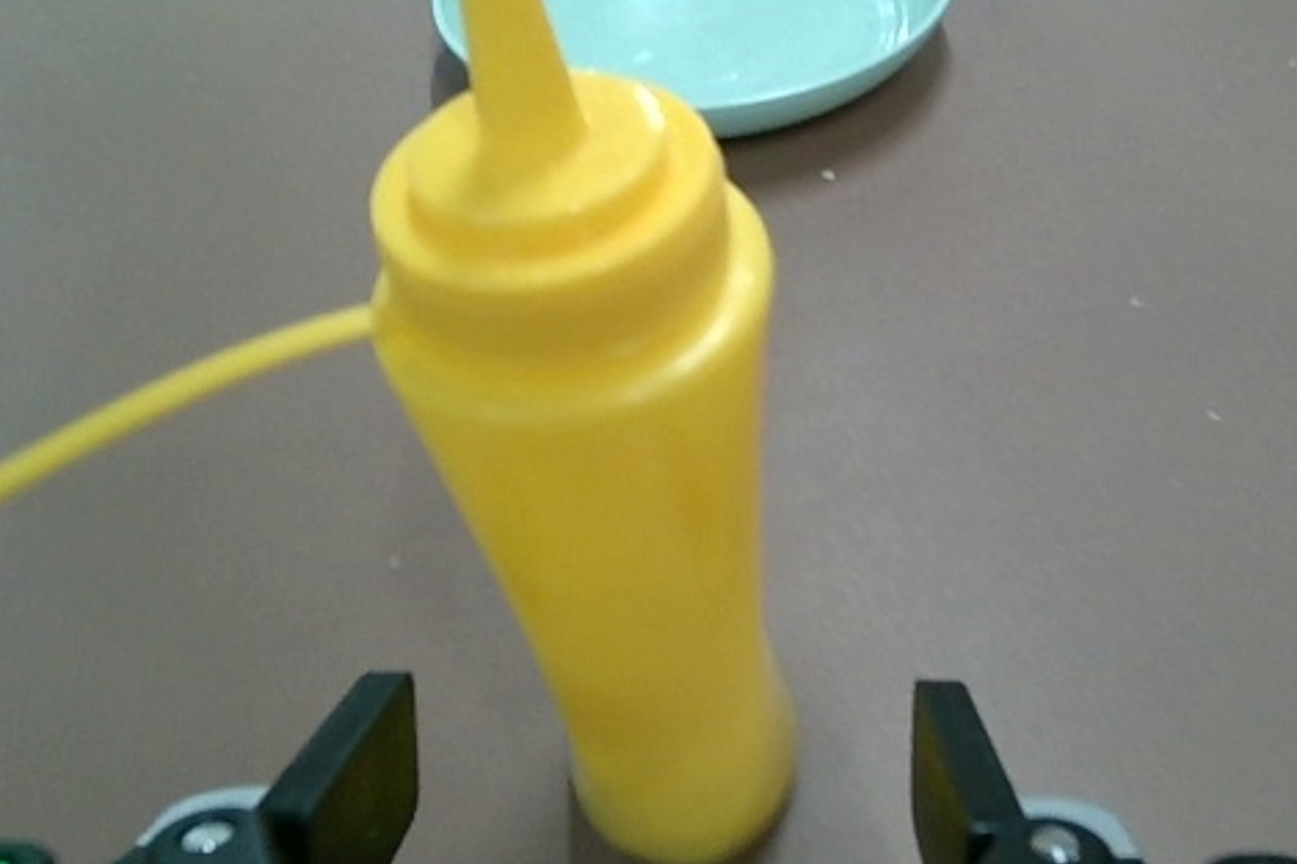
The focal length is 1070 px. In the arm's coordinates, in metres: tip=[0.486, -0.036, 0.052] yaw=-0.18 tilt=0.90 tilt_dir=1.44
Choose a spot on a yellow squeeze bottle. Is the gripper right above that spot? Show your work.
Yellow squeeze bottle: pixel (572, 299)
Spot straight below the gripper: (670, 718)
Error right in the image ~ 0.000 m
Error up in the image ~ 0.001 m
Image right, in the arm's axes = (cos(yaw), sin(yaw)) = (cos(-0.18), sin(-0.18)) = (0.984, -0.179)
Image up, in the arm's axes = (-sin(yaw), cos(yaw)) = (0.179, 0.984)
Move = error right * image right + error up * image up = 0.000 * (0.984, -0.179) + 0.001 * (0.179, 0.984) = (0.000, 0.001) m
Goal = tip + move = (0.486, -0.036) + (0.000, 0.001) = (0.486, -0.035) m
Distance to move = sqrt(0.000**2 + 0.001**2) = 0.001 m
Lined up (within 0.02 m)? 0.001 < 0.02, so yes
